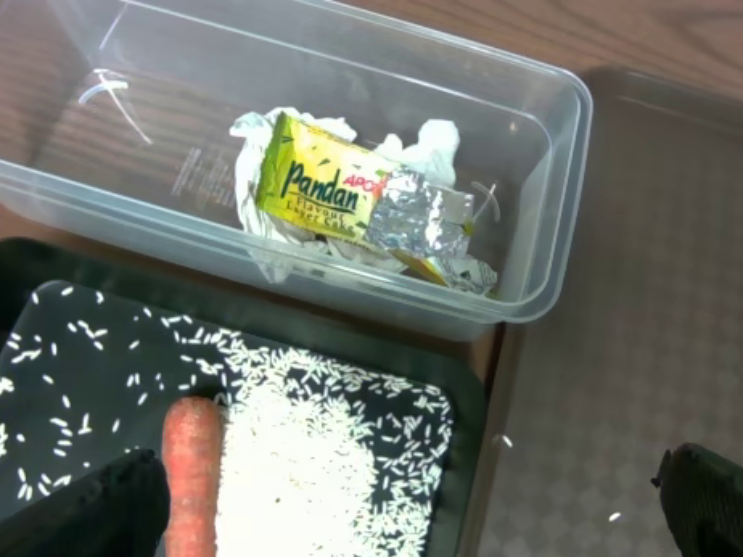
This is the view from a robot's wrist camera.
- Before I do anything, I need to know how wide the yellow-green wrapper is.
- approx. 6.2 cm
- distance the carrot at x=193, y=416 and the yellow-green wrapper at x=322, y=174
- approx. 13.9 cm
